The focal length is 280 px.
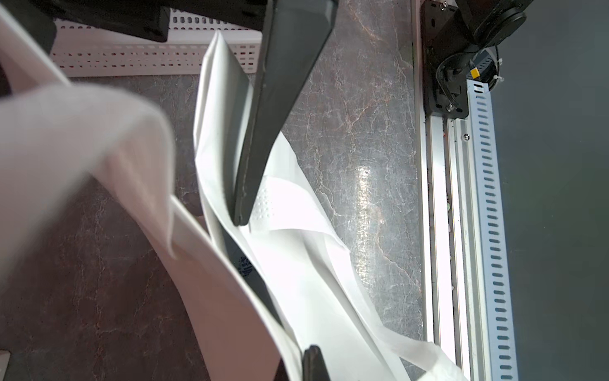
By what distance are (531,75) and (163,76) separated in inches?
23.72

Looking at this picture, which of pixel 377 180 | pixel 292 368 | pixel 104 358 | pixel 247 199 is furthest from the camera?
pixel 377 180

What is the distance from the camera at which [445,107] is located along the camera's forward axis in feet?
1.428

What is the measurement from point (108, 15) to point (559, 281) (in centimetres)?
57.6

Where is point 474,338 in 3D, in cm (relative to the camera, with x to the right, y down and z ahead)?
(22.2, 18.1, 35.9)

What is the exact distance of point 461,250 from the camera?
1.286 ft

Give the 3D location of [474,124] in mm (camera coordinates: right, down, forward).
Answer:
(269, -97, 449)

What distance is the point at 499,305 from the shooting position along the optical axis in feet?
1.242

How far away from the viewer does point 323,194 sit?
1.221 ft

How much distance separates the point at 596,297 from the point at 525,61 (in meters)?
0.378

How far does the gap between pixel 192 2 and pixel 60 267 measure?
0.321 meters

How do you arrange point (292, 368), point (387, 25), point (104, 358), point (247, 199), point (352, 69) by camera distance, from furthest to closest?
point (387, 25)
point (352, 69)
point (104, 358)
point (247, 199)
point (292, 368)

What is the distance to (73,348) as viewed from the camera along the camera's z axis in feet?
0.900

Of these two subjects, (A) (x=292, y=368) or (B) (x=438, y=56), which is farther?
(B) (x=438, y=56)

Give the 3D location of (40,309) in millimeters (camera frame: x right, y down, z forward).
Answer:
(-271, 114, 278)

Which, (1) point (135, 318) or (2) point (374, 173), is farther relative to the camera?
(2) point (374, 173)

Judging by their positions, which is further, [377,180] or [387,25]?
[387,25]

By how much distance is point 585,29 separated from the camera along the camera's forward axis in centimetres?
56.1

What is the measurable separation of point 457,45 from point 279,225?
413mm

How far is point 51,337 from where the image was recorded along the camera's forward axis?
273 mm

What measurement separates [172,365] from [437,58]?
52.3 cm

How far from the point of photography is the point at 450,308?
1.204 ft

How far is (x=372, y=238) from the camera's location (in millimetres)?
370
